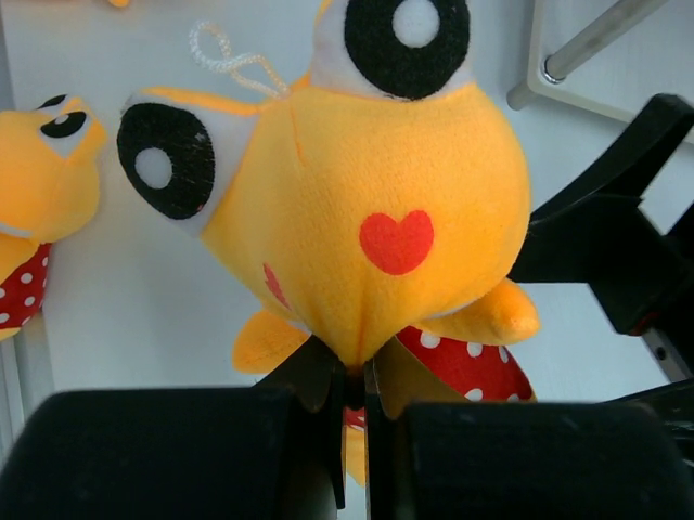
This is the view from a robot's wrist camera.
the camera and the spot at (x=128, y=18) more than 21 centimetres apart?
Yes
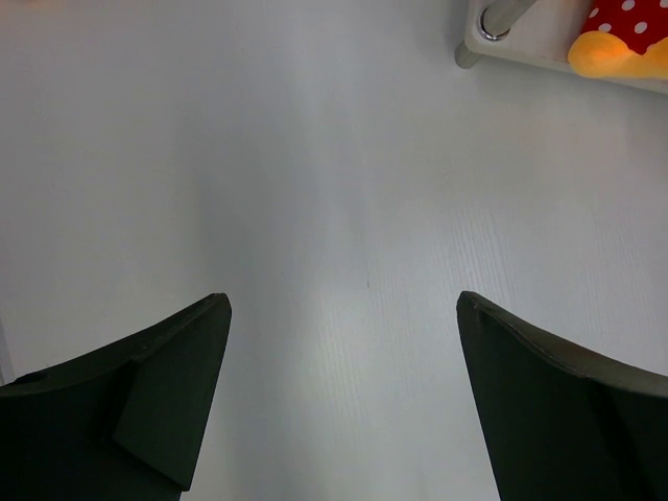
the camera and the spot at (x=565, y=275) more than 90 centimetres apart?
No
